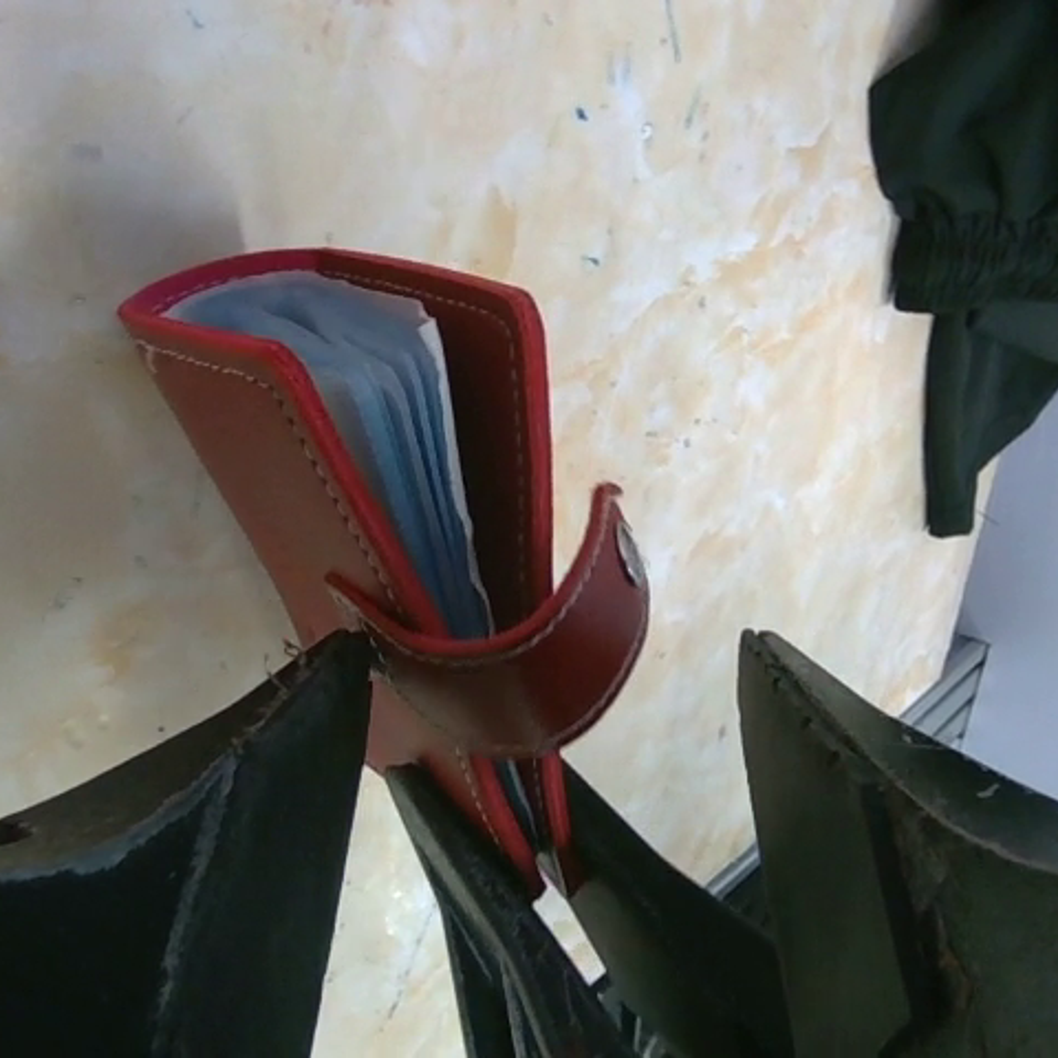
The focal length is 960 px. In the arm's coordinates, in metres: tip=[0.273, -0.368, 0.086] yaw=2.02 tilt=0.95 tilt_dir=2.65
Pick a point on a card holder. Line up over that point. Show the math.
Card holder: at (311, 424)
Spot straight below the gripper: (288, 538)
Error right in the image ≈ -0.031 m (measured parallel to the ground, though from here the point appears right of the landing spot)
Error up in the image ≈ 0.041 m
Image right, in the arm's axes = (cos(yaw), sin(yaw)) = (cos(2.02), sin(2.02)) = (-0.434, 0.901)
Image up, in the arm's axes = (-sin(yaw), cos(yaw)) = (-0.901, -0.434)
Move = error right × image right + error up × image up = -0.031 × (-0.434, 0.901) + 0.041 × (-0.901, -0.434) = (-0.023, -0.046) m
Target = tip + move = (0.273, -0.368) + (-0.023, -0.046) = (0.250, -0.414) m
Distance to move = √((-0.023)² + (-0.046)²) = 0.051 m
Already lined up (within 0.02 m)? 0.051 ≥ 0.02, so no
